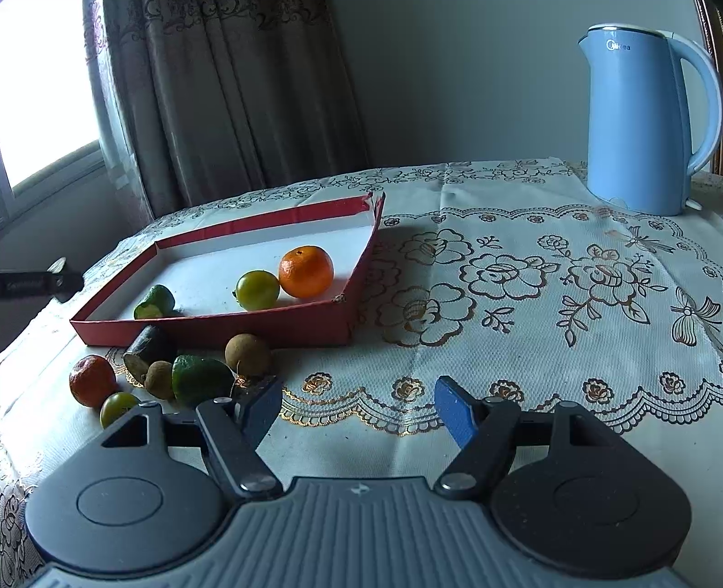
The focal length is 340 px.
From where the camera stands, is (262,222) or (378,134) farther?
(378,134)

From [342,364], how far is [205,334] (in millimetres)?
102

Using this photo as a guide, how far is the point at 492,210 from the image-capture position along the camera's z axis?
348mm

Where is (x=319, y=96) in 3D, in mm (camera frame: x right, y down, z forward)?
(-150, -711, 1075)

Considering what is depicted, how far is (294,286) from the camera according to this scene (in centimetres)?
25.4

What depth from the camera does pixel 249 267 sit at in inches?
13.34

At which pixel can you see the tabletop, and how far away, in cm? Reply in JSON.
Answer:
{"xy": [521, 317], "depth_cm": 20.1}

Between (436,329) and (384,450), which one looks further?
(436,329)

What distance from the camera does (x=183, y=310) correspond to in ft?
0.97

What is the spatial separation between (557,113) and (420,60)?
474mm

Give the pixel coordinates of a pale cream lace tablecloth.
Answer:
[544, 289]

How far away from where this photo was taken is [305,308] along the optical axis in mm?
199

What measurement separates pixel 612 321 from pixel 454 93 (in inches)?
39.93

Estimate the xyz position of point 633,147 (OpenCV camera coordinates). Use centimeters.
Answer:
(31.2, -17.0, 27.0)

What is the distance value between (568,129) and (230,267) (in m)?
0.97

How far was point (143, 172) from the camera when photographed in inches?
27.54

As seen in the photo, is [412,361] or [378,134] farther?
[378,134]

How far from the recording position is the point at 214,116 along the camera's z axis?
0.79 meters

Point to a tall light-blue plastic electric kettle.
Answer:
(644, 121)

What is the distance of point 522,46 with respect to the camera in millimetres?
711
